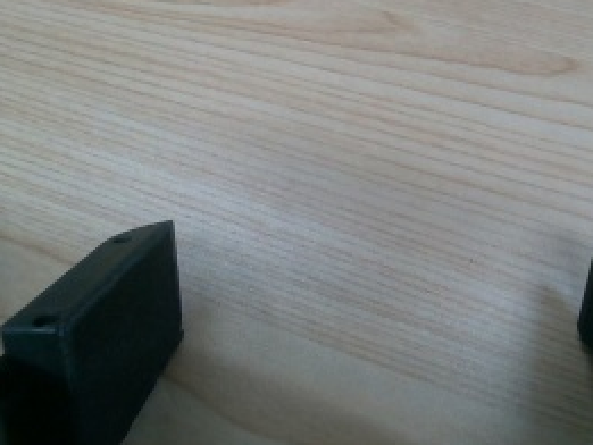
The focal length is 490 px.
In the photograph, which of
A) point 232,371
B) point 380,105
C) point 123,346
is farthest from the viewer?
point 380,105

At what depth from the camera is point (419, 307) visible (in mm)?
100

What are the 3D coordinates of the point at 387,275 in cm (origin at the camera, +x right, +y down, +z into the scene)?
(1.9, 1.1, 10.4)

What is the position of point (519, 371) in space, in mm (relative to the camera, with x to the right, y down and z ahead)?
(43, 29, 93)

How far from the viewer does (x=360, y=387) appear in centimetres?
9.4

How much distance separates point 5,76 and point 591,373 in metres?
0.159

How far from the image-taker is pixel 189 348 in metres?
0.100

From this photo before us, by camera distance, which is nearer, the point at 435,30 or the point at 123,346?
the point at 123,346

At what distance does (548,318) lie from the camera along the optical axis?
0.318 ft

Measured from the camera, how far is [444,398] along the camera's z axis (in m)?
0.091

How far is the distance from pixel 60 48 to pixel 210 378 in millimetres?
104

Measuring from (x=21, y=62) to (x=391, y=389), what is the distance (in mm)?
130

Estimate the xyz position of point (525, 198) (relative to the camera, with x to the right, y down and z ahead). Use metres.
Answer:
(0.053, -0.006, 0.110)

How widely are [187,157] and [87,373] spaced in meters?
0.067

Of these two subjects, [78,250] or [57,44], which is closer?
[78,250]

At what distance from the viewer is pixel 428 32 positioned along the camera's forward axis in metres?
0.137

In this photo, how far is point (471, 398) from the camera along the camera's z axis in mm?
91

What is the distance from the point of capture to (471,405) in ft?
0.296

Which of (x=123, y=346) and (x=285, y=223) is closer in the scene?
(x=123, y=346)

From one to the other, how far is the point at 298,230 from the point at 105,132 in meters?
0.056

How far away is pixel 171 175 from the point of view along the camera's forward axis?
0.392ft

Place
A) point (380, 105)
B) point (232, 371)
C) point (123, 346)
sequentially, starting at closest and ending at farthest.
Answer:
1. point (123, 346)
2. point (232, 371)
3. point (380, 105)
